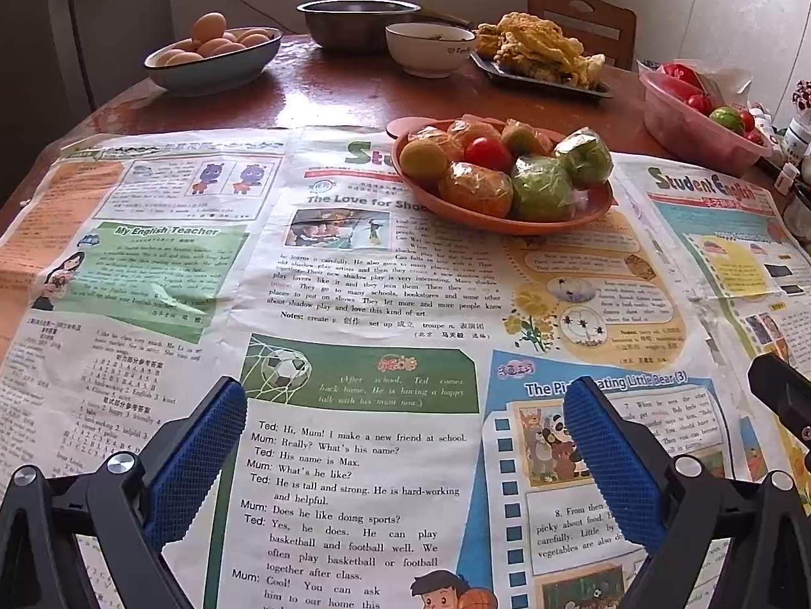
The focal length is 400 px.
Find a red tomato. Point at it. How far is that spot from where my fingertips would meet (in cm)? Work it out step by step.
Where the fingertips would meet: pixel (402, 379), depth ≈ 13.1 cm
Red tomato: pixel (486, 151), depth ≈ 24.5 cm
Ahead = object depth - fingertip depth = 24.5 - 13.1 = 11.4 cm
Right of the fingertips ≈ 5.5 cm
Down from the fingertips ≈ -11.6 cm
Straight-line distance = √(ahead² + right² + down²) = √(11.4² + 5.5² + (-11.6)²) = 17.2 cm
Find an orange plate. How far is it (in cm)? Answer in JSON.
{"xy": [600, 195], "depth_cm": 24.8}
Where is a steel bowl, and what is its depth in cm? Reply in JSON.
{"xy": [347, 25], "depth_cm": 45.9}
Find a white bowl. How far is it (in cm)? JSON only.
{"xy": [429, 50], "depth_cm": 40.8}
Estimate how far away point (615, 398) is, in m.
0.166
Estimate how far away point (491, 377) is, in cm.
17.3
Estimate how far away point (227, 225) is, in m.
0.231
